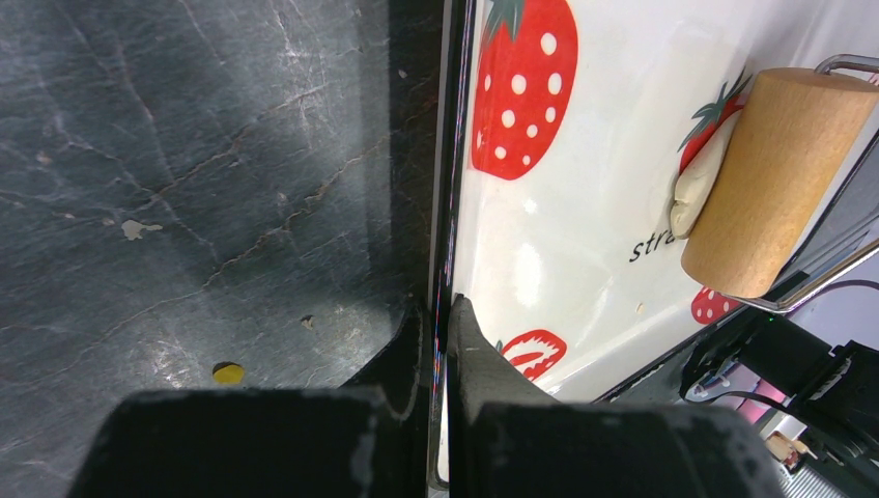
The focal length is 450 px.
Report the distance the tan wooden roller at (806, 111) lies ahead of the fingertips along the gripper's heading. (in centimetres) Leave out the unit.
6.9
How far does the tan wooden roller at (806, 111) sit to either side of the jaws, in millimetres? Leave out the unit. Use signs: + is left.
-141
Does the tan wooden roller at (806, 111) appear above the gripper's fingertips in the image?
yes
